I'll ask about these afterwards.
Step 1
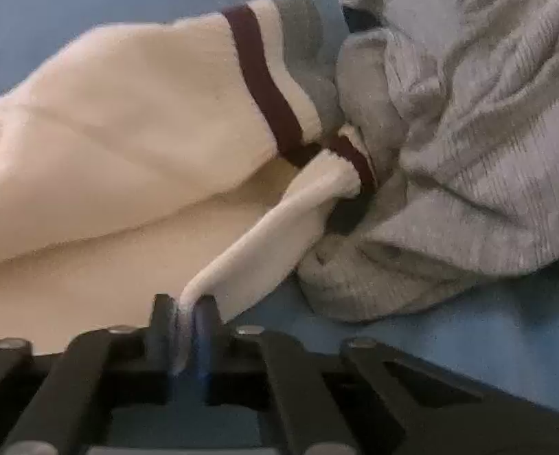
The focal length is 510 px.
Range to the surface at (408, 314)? 151 millimetres.
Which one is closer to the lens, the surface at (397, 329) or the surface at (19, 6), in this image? The surface at (397, 329).
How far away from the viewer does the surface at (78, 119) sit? 137 millimetres.
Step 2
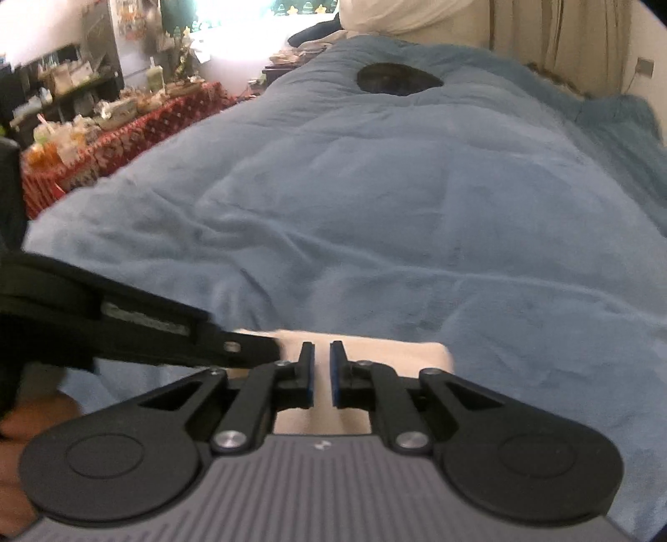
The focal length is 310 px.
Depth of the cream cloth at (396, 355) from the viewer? 151 millimetres.
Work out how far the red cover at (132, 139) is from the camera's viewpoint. 985 millimetres.
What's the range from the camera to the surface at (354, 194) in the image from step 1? 157 millimetres.
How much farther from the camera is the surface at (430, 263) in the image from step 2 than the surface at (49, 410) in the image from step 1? 189 millimetres.
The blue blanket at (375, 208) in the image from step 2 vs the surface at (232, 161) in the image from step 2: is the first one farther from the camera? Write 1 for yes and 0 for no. 0
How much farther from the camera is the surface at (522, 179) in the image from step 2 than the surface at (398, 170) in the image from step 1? 157 millimetres.
